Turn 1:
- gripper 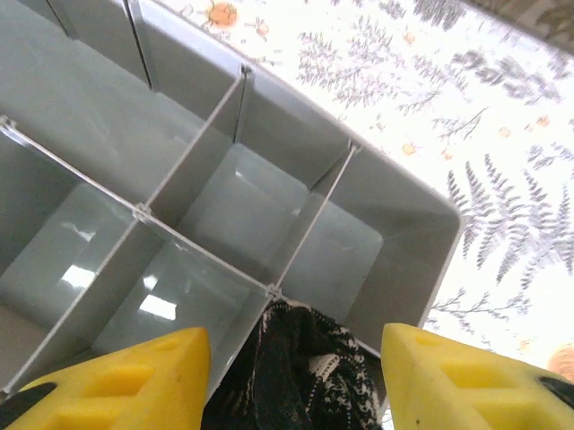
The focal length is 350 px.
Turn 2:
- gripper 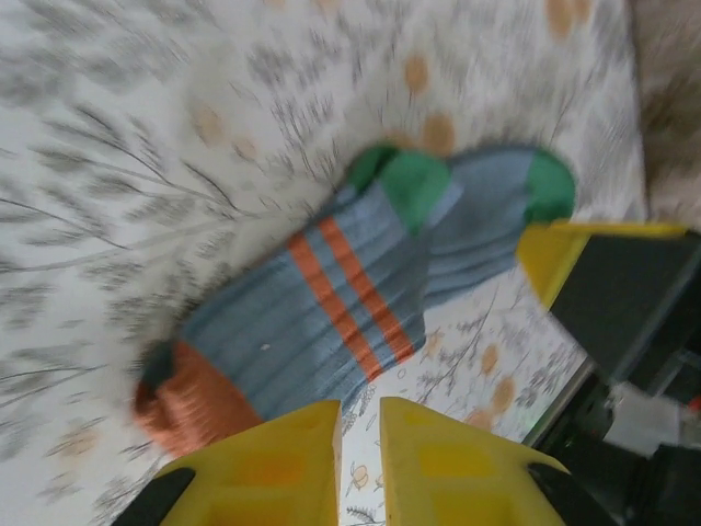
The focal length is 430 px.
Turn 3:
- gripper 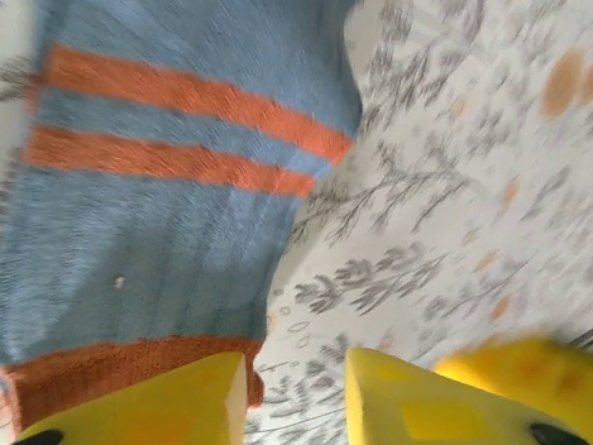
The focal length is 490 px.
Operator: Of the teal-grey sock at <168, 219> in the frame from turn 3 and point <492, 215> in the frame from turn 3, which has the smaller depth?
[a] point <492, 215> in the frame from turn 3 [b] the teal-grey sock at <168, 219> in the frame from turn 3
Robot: b
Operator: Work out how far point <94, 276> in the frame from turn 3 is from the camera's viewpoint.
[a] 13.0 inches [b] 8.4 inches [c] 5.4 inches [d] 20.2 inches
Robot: c
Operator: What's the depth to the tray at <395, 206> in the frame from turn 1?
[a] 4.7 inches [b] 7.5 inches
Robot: b
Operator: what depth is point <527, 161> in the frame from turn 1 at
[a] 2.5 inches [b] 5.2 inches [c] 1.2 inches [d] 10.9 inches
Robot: d
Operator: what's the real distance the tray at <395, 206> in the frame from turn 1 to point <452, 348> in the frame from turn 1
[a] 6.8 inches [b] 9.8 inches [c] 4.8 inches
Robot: c
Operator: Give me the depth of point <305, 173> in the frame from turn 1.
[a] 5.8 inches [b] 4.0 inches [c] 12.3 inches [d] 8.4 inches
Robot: d
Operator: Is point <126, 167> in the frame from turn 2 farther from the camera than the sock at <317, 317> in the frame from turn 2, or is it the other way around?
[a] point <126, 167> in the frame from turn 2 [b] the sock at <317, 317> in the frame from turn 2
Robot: b
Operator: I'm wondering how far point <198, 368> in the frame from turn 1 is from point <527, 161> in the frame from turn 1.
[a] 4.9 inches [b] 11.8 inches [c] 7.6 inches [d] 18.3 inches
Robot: b
